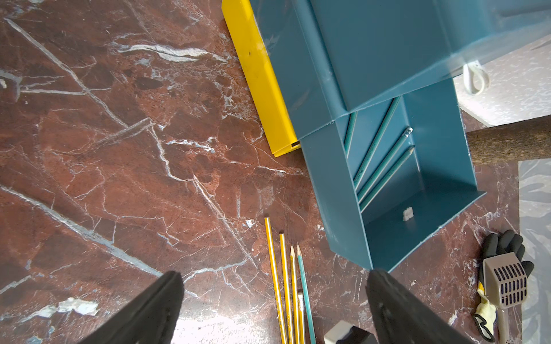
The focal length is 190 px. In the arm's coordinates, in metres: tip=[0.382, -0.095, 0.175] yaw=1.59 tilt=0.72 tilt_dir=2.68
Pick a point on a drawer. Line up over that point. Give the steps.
Drawer: pixel (331, 193)
Going straight down, the gripper lands at: (225, 232)
Error right in the image ≈ 0.081 m
Error up in the image ≈ 0.043 m
Image right, in the arm's axes = (cos(yaw), sin(yaw)) = (cos(1.59), sin(1.59)) = (-0.019, 1.000)
Image up, in the arm's axes = (-sin(yaw), cos(yaw)) = (-1.000, -0.019)
Move = error right × image right + error up × image up = 0.081 × (-0.019, 1.000) + 0.043 × (-1.000, -0.019) = (-0.045, 0.080) m
Target = tip + move = (0.382, -0.095) + (-0.045, 0.080) = (0.337, -0.015) m
Distance to move = √((-0.045)² + 0.080²) = 0.092 m
Lined up before the move (within 0.02 m)? 0.092 ≥ 0.02, so no
